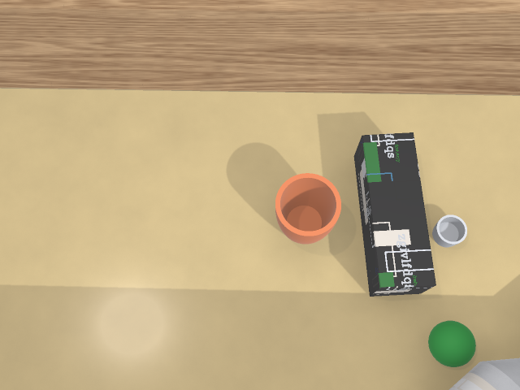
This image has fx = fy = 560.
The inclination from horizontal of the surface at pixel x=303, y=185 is 87°.
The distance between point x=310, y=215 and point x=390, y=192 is 9.0 cm.
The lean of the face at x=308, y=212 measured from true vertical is 90°.
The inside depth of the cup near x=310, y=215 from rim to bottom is 6.5 cm.
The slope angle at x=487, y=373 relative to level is 55°.
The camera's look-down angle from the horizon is 72°.
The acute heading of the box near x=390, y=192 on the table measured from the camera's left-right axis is 87°.
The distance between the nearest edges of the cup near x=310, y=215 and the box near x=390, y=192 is 3.0 cm.
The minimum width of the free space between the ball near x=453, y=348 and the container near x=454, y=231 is 7.6 cm.
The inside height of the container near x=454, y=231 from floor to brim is 1.7 cm.
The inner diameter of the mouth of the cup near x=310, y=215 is 5.3 cm.
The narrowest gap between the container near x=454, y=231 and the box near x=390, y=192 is 2.0 cm.
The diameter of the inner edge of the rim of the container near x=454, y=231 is 2.6 cm.
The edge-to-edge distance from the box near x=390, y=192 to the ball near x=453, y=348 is 3.2 cm.
